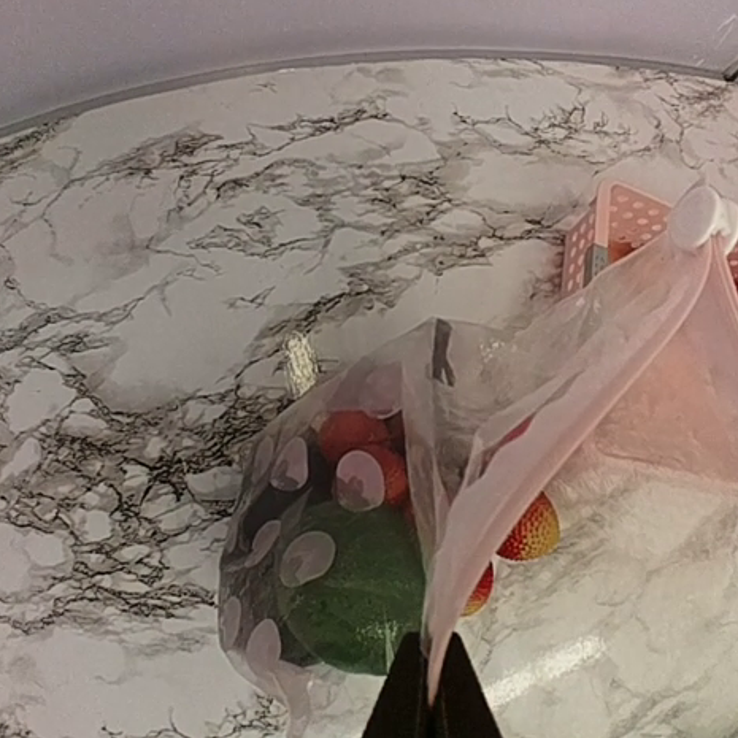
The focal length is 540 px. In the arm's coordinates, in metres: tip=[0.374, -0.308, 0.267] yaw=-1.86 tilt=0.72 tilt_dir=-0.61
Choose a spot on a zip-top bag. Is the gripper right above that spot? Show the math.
Zip-top bag: at (624, 445)
Spot straight below the gripper: (332, 550)
Gap right in the picture ~ 0.222 m
Gap up in the picture ~ 0.069 m
Picture right, in the arm's axes = (cos(yaw), sin(yaw)) = (cos(-1.86), sin(-1.86)) = (-0.285, -0.958)
Picture up, in the arm's axes = (-sin(yaw), cos(yaw)) = (0.958, -0.285)
Move = gap right * picture right + gap up * picture up = 0.222 * (-0.285, -0.958) + 0.069 * (0.958, -0.285) = (0.003, -0.232) m
New position = tip + move = (0.374, -0.308) + (0.003, -0.232) = (0.377, -0.540) m
Length of the move = sqrt(0.003**2 + (-0.232)**2) = 0.232 m
Lined up (within 0.02 m)? 0.232 >= 0.02, so no
